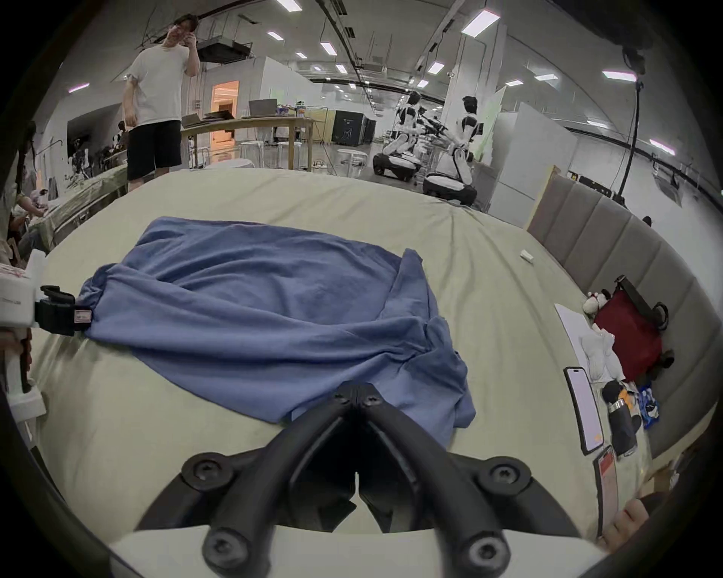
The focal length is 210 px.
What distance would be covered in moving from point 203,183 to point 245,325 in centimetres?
75.6

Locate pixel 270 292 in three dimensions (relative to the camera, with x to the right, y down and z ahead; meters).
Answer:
(-0.116, 0.004, 0.257)

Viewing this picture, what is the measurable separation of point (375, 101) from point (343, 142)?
1.912 meters

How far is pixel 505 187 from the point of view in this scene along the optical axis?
2.234 m

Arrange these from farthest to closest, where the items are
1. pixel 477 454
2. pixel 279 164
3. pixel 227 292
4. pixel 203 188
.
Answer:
pixel 279 164, pixel 203 188, pixel 227 292, pixel 477 454

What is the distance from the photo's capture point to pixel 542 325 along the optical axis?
315 mm

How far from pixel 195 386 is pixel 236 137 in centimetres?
784.6

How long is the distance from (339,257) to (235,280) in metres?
0.156

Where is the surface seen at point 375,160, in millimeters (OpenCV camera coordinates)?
(218, -2093, 3074)

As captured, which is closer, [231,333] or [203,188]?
[231,333]

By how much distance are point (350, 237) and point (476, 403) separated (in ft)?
1.147

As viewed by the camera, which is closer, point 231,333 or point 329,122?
point 231,333

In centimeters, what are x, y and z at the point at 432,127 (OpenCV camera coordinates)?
(90.8, -207.8, 214.8)

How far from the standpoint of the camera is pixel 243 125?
1.217 metres

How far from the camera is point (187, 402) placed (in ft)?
0.461

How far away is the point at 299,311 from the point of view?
0.235 metres

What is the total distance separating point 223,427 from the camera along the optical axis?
0.137m

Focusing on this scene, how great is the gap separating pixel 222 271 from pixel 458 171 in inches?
115.72

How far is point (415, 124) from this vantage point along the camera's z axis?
8.417ft

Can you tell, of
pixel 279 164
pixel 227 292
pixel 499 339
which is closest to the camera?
pixel 227 292

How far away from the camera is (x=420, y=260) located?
33.7 cm

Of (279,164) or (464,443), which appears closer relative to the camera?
(464,443)

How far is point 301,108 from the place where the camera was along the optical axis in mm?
1535
